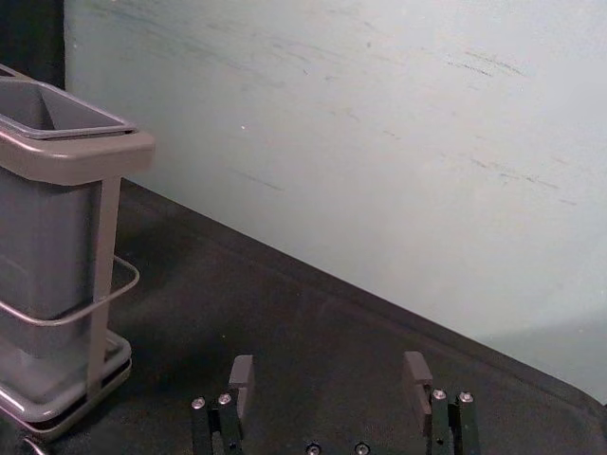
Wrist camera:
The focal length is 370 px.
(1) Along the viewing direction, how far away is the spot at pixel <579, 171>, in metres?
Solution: 0.567
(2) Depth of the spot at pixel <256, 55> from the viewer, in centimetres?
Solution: 66.1
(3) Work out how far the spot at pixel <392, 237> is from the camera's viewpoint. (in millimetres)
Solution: 704
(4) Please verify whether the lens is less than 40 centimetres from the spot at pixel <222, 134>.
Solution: No
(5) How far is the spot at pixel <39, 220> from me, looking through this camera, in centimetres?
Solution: 14.9
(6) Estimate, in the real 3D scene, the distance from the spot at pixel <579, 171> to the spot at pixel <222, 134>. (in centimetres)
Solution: 61.4
